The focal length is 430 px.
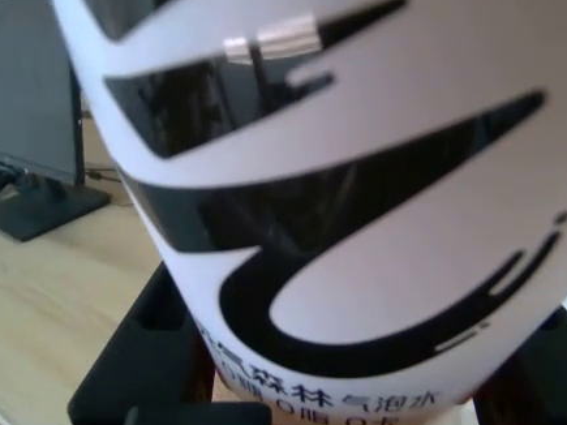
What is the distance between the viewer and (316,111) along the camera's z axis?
0.137 ft

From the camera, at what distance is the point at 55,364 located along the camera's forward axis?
0.46 meters

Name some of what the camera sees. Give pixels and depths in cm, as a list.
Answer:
- bottle [343,180]: 4.4 cm

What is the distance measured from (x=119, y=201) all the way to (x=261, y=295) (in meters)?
0.82

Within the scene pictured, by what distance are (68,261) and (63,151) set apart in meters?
0.17

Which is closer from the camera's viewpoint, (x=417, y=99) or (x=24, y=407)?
(x=417, y=99)

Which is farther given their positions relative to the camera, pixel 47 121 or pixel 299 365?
pixel 47 121

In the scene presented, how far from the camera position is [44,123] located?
26.77 inches

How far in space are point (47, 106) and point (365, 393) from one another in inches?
28.88

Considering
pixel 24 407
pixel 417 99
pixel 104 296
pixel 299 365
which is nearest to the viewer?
pixel 417 99

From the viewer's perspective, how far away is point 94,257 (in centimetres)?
65.0

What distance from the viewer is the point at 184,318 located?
0.09 meters

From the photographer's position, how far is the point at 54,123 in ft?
2.17

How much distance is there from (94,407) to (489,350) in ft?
0.20

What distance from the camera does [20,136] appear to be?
74.1cm

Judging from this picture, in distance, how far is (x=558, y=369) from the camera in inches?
2.76

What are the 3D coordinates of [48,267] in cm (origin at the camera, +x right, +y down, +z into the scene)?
(-34.4, 8.2, 64.1)

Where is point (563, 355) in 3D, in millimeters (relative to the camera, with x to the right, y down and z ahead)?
(50, 25, 73)
